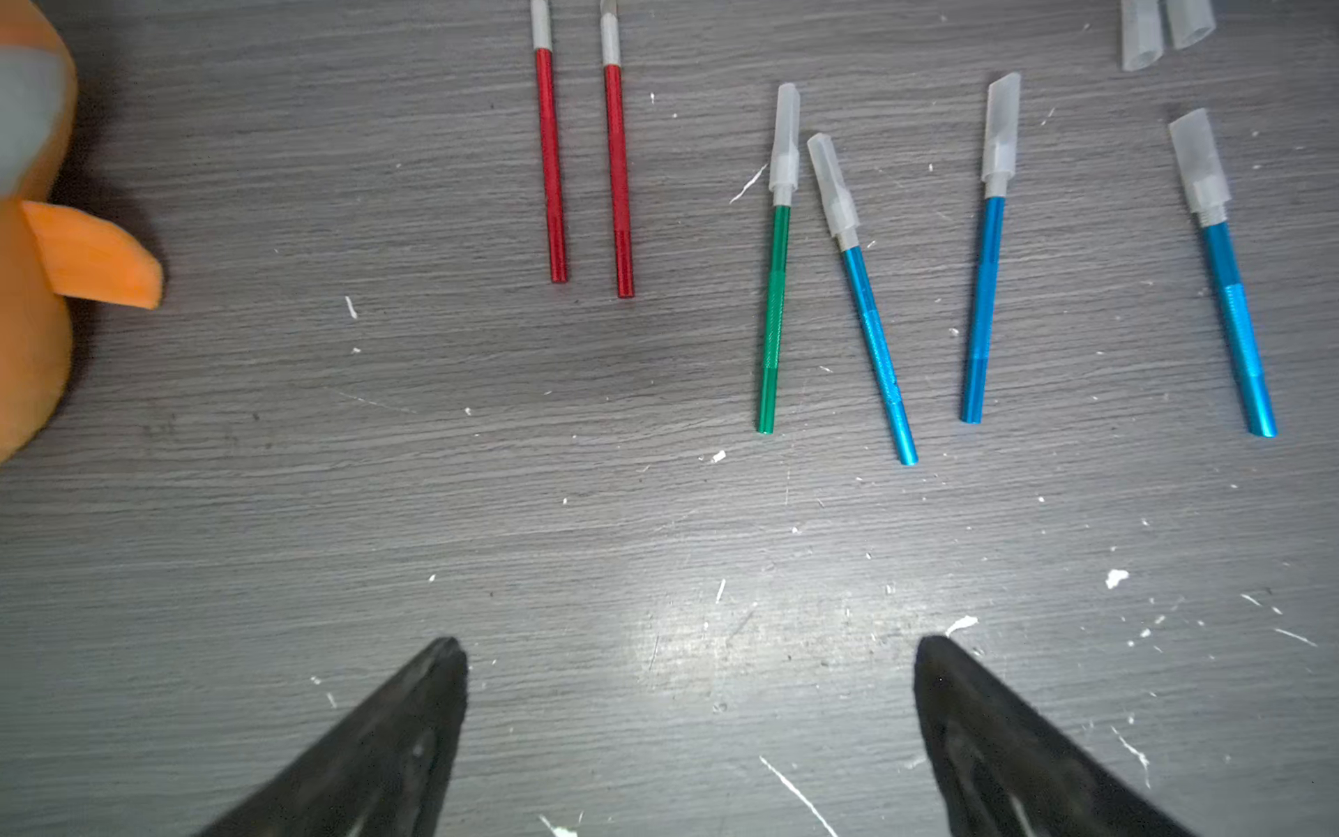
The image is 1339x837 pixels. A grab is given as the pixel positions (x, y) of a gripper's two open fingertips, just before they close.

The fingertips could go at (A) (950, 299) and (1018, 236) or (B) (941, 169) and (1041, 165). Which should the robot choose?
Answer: B

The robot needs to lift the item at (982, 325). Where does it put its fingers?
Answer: [[944, 252], [1028, 255]]

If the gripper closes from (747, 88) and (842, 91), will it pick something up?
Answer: No

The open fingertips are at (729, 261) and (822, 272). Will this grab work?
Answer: Yes

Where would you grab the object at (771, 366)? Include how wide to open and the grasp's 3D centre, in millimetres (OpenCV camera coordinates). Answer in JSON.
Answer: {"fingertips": [[743, 260], [808, 265]], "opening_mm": 29, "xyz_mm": [42, -59, 211]}

